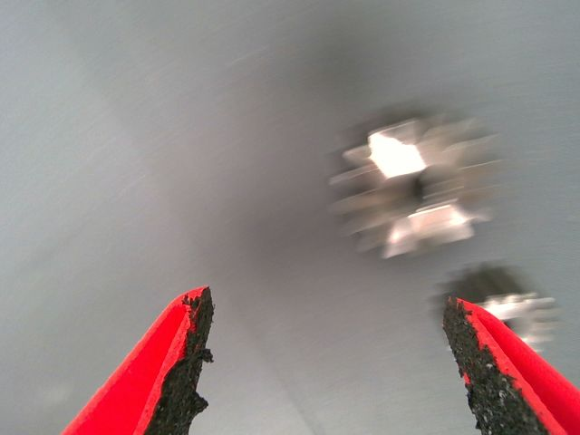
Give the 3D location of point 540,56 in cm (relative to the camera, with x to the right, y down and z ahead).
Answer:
(9.0, -6.1, 12.9)

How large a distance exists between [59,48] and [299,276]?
137 mm

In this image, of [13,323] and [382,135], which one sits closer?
[382,135]

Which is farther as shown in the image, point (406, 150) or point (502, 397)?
point (406, 150)

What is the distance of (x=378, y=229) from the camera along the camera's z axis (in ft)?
0.530

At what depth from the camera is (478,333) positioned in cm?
8.1

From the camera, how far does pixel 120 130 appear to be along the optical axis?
0.478ft

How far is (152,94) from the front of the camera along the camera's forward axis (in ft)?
0.457

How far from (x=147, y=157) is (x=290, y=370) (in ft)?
0.450

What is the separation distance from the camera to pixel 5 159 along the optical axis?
0.496ft

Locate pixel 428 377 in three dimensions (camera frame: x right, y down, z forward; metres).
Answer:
(0.077, 0.090, 0.205)

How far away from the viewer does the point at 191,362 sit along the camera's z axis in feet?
0.255

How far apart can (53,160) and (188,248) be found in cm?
6.9

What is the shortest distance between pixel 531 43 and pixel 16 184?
21.7 cm

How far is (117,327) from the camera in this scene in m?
0.190

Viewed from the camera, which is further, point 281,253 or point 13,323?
point 13,323

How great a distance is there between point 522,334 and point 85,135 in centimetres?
21.3

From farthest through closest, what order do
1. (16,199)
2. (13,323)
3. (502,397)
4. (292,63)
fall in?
(13,323) > (16,199) > (292,63) > (502,397)

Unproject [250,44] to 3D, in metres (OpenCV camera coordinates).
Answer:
(-0.017, -0.066, 0.131)

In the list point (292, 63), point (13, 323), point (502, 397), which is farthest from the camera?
point (13, 323)

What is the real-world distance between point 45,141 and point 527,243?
8.70 inches

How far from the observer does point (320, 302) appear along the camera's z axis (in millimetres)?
181

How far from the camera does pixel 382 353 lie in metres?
0.196
